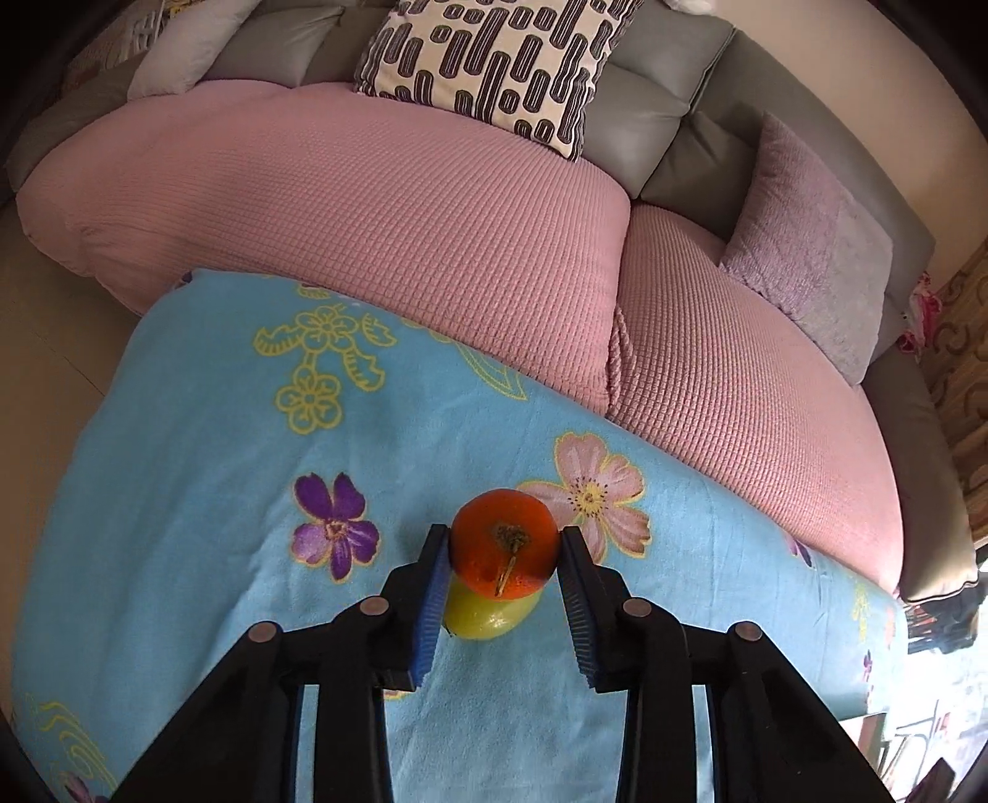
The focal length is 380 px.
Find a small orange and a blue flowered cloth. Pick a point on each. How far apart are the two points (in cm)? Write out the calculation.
Small orange: pixel (506, 536), depth ≈ 10.1 cm
Blue flowered cloth: pixel (276, 447), depth ≈ 16.1 cm
Gap in the image plane ≈ 11.2 cm
Depth gap = 16.1 − 10.1 = 6.0 cm
Distance = √(gap in the image plane² + depth gap²) = √(11.2² + 6.0²) = 12.7 cm
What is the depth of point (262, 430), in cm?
16.1
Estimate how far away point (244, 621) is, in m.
0.12
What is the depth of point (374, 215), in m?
0.27
